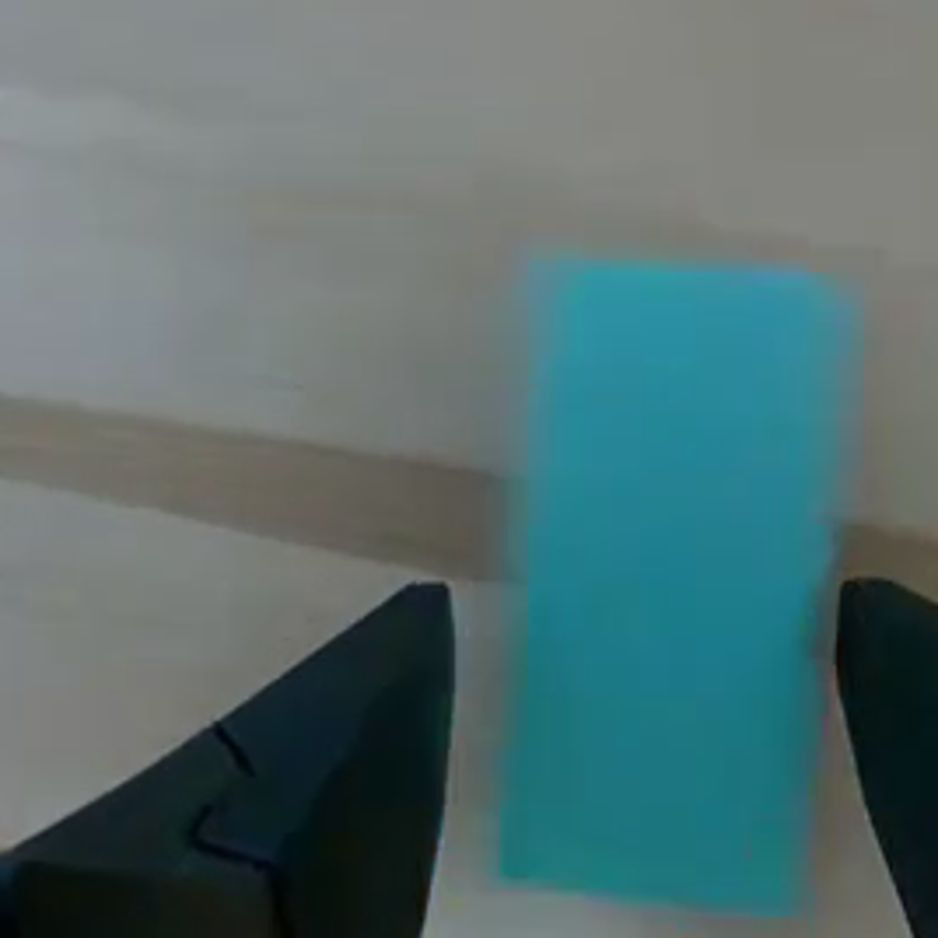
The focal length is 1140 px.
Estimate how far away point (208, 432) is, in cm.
12.9
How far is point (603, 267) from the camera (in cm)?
11.9
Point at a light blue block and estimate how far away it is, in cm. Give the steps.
Position in the image: (694, 355)
Edges: (648, 901), (697, 266)
Size in pixels = sqrt((697 - 648)**2 + (901 - 266)**2) = 637 px
Actual size ~ 6.6 cm
Distance from the camera = focal length * actual size / size in pixels = 1140 * 6.6 / 637 = 11.8 cm
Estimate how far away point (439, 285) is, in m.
0.127
